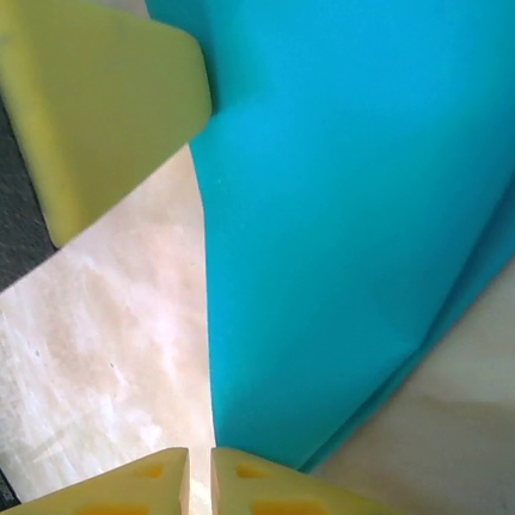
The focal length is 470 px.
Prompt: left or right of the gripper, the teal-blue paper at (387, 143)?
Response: Right

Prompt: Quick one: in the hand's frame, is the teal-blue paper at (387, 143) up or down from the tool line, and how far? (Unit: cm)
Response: Up by 6.3 centimeters

